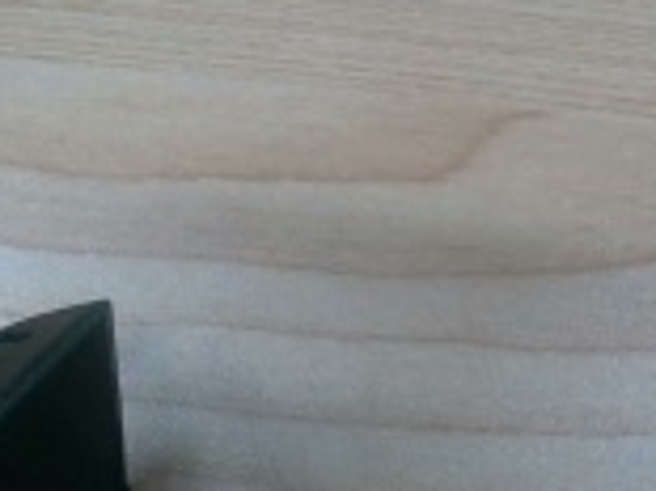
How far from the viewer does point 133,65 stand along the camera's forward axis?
134mm

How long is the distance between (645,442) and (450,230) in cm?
3.5

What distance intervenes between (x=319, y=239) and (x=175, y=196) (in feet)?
0.07

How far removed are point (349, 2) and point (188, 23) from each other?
0.93 inches

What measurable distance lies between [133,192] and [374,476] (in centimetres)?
5.0

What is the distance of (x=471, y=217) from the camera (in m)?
0.11

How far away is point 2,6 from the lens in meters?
0.14

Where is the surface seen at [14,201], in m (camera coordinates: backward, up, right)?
(-0.121, 0.005, -0.039)

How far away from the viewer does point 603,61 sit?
0.13m

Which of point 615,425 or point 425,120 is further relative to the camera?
point 425,120

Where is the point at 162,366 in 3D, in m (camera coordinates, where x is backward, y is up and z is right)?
(-0.104, -0.014, -0.018)

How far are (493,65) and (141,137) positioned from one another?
0.05 m

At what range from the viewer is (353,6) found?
0.452 feet

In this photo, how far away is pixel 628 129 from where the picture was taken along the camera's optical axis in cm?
12.0

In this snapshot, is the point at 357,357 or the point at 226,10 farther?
the point at 226,10

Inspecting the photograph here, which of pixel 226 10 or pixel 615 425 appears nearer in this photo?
pixel 615 425

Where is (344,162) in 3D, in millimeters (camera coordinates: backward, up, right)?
(-120, 10, 2)

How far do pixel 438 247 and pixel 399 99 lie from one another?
0.03m

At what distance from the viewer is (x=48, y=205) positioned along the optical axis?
12.0cm

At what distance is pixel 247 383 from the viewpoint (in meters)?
0.10

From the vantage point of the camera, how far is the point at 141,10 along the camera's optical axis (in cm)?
14.1
